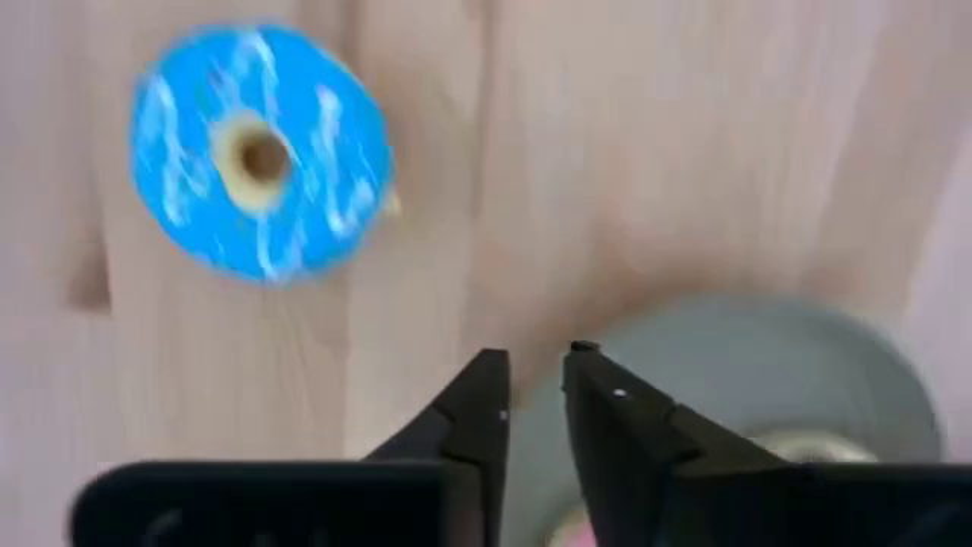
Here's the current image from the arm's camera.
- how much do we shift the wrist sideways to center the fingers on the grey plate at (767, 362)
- 12.1 cm to the right or so.
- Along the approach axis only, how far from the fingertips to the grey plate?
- I'd say 10.4 cm.
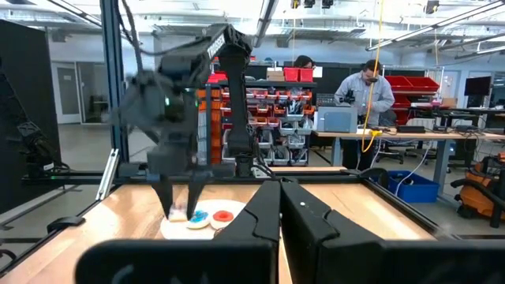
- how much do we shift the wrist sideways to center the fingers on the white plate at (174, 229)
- 16.4 cm to the left or so.
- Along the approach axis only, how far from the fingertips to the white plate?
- I'd say 30.6 cm.
